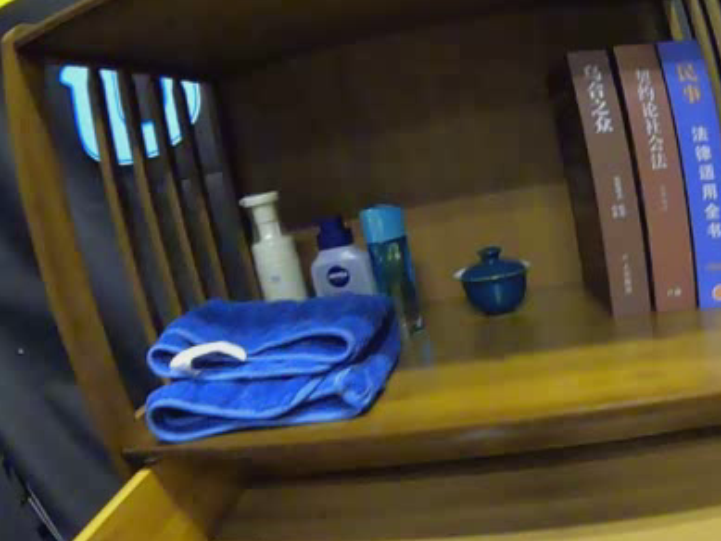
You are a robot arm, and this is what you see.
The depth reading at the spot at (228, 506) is 48.7 centimeters.
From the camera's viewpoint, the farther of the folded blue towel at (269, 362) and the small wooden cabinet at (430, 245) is the small wooden cabinet.
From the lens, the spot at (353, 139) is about 69.6 centimeters away.
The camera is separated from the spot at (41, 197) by 40.9 centimeters.
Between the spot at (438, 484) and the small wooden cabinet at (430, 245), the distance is 33.4 centimeters.
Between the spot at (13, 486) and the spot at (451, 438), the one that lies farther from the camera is the spot at (13, 486).
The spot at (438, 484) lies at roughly 45.4 centimeters from the camera.
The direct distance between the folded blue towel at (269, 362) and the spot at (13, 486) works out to 113.3 centimeters.
